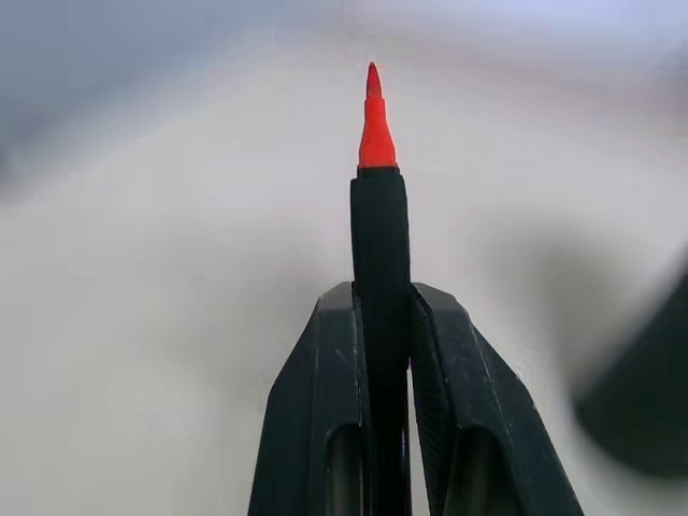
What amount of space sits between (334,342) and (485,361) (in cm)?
2.5

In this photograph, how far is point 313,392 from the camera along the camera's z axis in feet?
0.21

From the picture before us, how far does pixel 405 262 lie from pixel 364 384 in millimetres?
34

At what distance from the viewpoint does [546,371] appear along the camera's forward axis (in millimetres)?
199

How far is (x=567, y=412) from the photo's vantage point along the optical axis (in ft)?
0.61

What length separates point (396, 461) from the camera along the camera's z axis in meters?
0.09

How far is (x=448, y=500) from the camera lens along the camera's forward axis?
65 mm

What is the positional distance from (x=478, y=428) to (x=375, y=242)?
4.3 centimetres

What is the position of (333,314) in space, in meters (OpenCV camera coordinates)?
(-0.002, 0.010, 0.078)

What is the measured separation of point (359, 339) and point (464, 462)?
0.081ft

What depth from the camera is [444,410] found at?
0.06 m

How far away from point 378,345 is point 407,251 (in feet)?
0.07

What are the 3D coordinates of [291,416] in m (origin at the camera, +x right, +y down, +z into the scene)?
(-0.008, 0.023, 0.062)

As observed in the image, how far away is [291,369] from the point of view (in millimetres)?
69

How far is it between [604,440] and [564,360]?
0.123 ft

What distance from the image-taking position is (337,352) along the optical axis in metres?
0.07

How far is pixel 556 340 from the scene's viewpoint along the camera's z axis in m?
0.21

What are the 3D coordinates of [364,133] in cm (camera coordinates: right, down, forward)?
(0.5, -2.9, 9.9)
